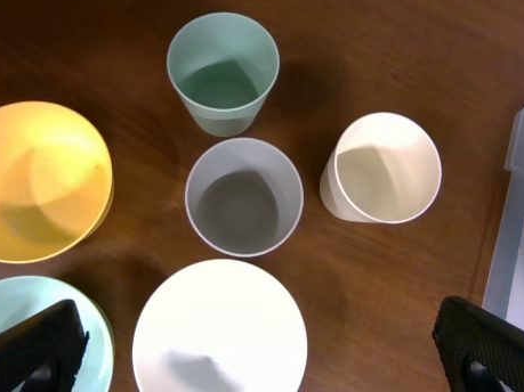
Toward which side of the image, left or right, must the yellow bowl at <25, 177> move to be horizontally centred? Right
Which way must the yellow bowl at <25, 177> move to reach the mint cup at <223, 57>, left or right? Right
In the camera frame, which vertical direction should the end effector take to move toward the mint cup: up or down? Up
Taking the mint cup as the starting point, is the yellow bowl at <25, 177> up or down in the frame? Down
